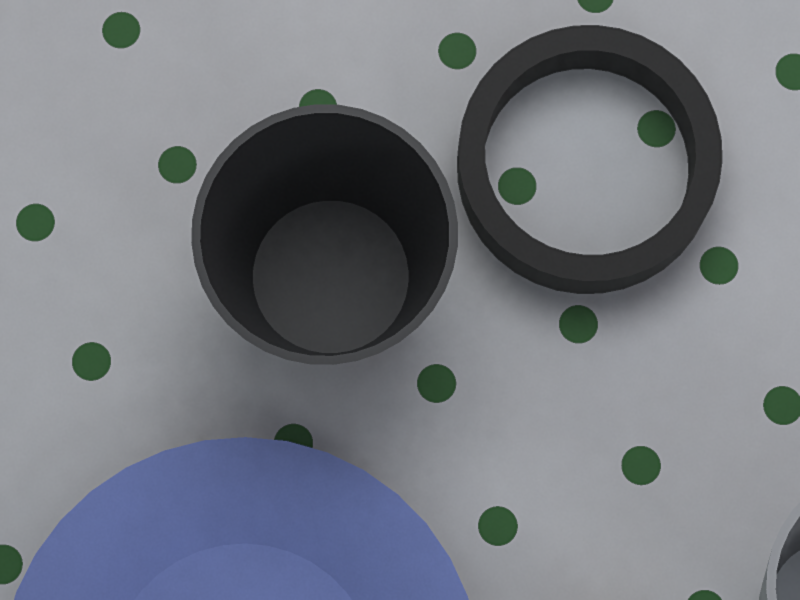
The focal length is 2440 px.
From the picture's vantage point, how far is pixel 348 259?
89.2 centimetres

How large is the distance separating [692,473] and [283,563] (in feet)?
0.494

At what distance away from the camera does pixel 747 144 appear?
2.968 feet

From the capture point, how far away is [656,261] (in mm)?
871

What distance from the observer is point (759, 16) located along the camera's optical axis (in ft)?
2.999

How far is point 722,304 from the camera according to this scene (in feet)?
2.930

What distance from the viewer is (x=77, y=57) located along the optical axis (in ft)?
2.988

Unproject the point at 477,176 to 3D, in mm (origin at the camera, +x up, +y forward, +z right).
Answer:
(44, 877, 28)

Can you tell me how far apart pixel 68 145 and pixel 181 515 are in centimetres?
14.6

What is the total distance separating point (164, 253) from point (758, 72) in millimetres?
231

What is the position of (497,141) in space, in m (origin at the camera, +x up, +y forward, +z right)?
(0.059, 0.905, 0.036)

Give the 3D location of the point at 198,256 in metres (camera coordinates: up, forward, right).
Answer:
(0.015, 0.818, -0.068)

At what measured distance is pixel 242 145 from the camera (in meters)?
0.827

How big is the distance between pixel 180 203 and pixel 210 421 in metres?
0.082

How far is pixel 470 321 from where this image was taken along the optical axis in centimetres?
89.2

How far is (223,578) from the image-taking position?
34.24 inches

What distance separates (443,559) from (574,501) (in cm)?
5.5

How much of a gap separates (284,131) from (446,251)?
0.231ft
